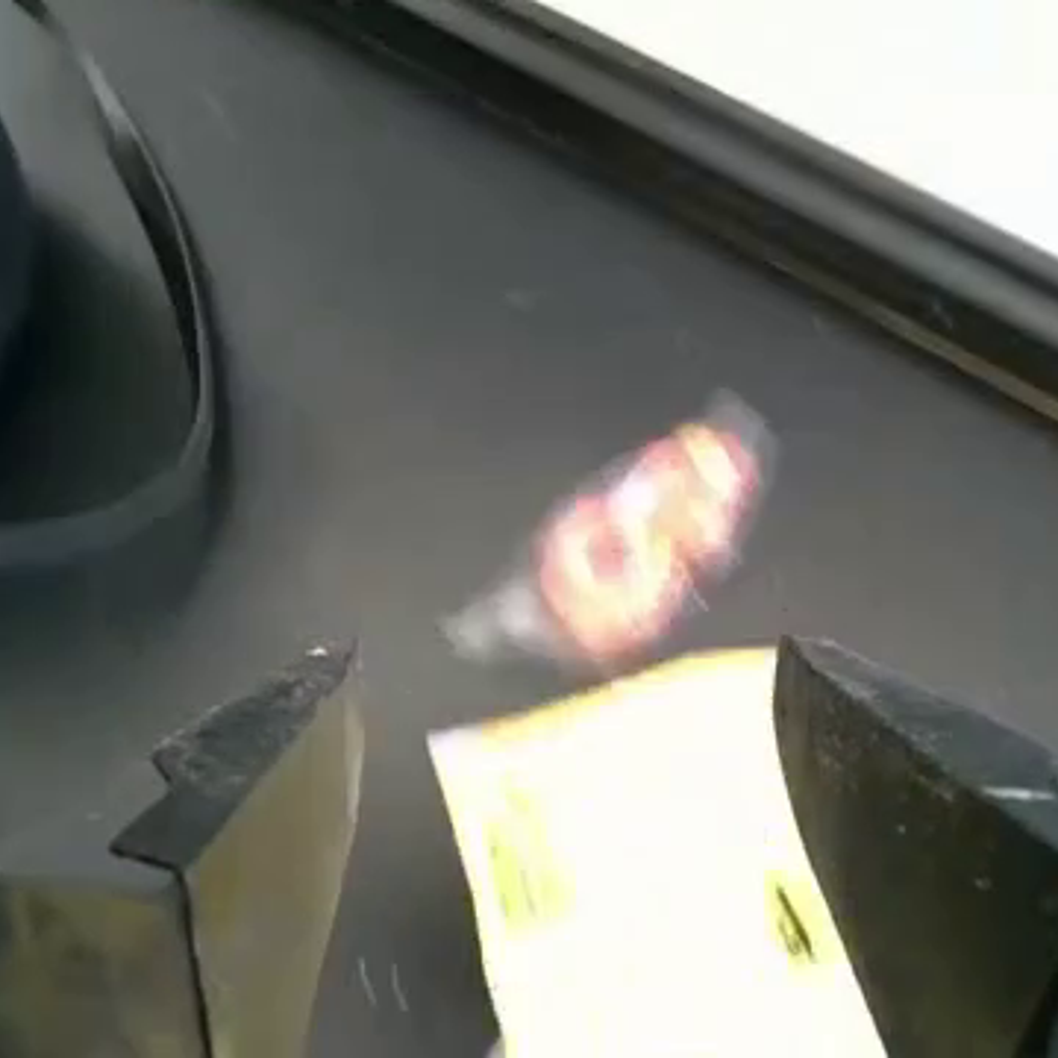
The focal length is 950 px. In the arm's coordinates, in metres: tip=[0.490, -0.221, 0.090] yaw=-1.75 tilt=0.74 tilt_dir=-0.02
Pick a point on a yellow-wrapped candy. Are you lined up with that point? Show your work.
Yellow-wrapped candy: at (645, 853)
Spot straight below the gripper: (593, 768)
Gap right in the picture ≈ 0.009 m
Gap up in the picture ≈ -0.016 m
Picture right, in the arm's axes = (cos(yaw), sin(yaw)) = (cos(-1.75), sin(-1.75)) = (-0.178, -0.984)
Picture up, in the arm's axes = (-sin(yaw), cos(yaw)) = (0.984, -0.178)
Move = gap right × picture right + gap up × picture up = 0.009 × (-0.178, -0.984) + (-0.016) × (0.984, -0.178) = (-0.017, -0.006) m
Target = tip + move = (0.490, -0.221) + (-0.017, -0.006) = (0.473, -0.227) m
Length of the move = √((-0.017)² + (-0.006)²) = 0.018 m
Lined up (within 0.02 m)? 0.018 < 0.02, so yes
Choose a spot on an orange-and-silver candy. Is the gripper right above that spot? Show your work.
Orange-and-silver candy: at (630, 545)
Spot straight below the gripper: (593, 768)
Gap right in the picture ≈ 0.010 m
Gap up in the picture ≈ 0.047 m
Picture right, in the arm's axes = (cos(yaw), sin(yaw)) = (cos(-1.75), sin(-1.75)) = (-0.178, -0.984)
Picture up, in the arm's axes = (-sin(yaw), cos(yaw)) = (0.984, -0.178)
Move = gap right × picture right + gap up × picture up = 0.010 × (-0.178, -0.984) + 0.047 × (0.984, -0.178) = (0.044, -0.018) m
Target = tip + move = (0.490, -0.221) + (0.044, -0.018) = (0.534, -0.239) m
Length of the move = √(0.044² + (-0.018)²) = 0.048 m
Lined up (within 0.02 m)? 0.048 ≥ 0.02, so no
